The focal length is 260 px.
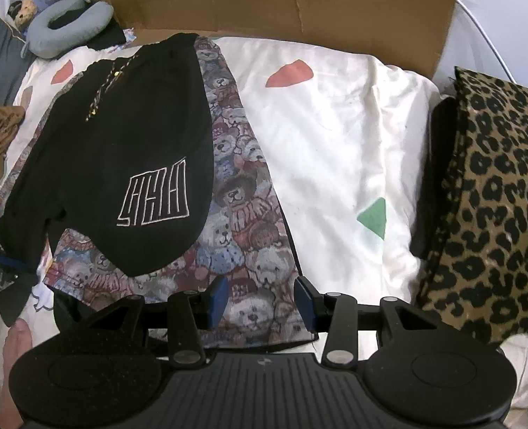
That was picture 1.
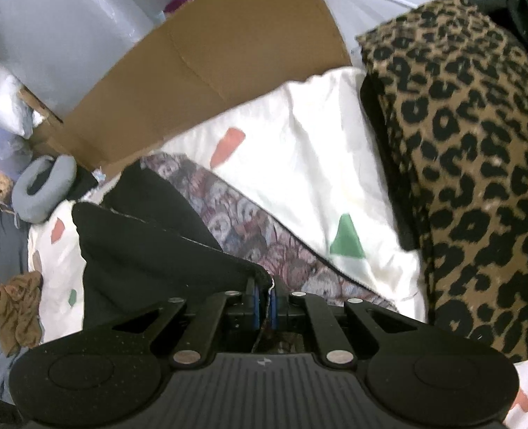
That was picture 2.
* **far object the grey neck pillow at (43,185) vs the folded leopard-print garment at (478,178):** The grey neck pillow
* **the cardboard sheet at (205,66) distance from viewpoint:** 403 millimetres
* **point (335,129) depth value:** 287 millimetres
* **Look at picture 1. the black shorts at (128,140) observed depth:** 322 millimetres
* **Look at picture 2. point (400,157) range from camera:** 173 millimetres
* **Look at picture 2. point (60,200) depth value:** 633 millimetres
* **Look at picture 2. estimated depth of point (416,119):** 164 millimetres
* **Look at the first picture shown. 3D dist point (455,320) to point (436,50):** 382 millimetres
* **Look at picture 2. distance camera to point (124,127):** 589 millimetres
